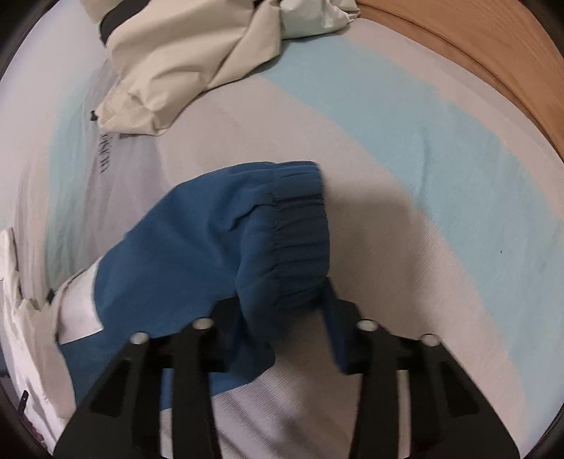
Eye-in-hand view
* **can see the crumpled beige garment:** yes
